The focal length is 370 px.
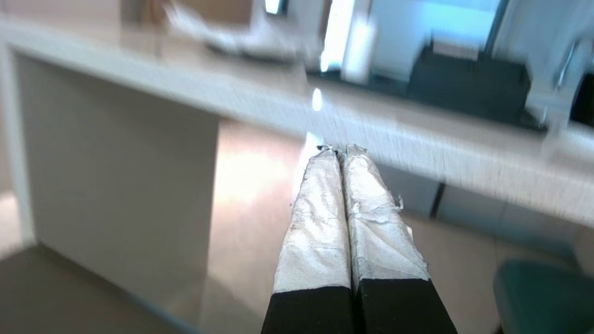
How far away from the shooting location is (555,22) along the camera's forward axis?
219.2cm

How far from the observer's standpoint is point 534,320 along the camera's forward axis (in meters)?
0.517

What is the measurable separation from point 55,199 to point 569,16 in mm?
2687

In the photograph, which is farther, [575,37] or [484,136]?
[575,37]

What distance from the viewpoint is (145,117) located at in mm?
935

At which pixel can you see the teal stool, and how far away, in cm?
[568,319], 51.0 cm

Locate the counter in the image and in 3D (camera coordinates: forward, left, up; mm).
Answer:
(397, 136), at (393, -106, 32)

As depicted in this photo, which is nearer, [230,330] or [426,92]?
[426,92]

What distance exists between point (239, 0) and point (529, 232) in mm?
2608

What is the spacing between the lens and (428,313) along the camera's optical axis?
72 millimetres

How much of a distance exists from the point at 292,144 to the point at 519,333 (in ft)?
8.104

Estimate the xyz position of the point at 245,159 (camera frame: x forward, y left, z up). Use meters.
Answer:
(2.501, 0.344, 0.047)

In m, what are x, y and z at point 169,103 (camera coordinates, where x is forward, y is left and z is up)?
(0.995, 0.337, 0.166)

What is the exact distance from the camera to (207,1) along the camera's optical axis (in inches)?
104.57

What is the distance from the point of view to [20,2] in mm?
1587

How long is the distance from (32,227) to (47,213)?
0.039m

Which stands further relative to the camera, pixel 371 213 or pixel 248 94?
pixel 248 94

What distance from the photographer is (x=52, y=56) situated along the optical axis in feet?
1.888

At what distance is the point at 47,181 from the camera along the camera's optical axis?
2.457 feet
